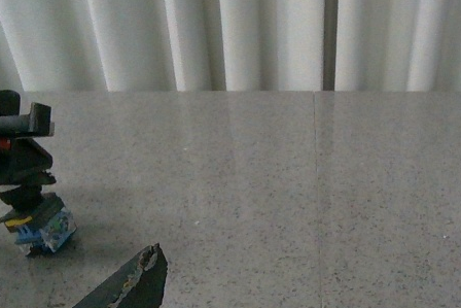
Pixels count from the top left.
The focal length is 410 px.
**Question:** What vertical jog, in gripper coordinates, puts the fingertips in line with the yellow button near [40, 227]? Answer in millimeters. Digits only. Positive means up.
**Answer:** -129

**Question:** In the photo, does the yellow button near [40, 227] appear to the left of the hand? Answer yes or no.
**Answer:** Yes.

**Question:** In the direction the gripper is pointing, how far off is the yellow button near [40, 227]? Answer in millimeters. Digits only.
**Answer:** 169

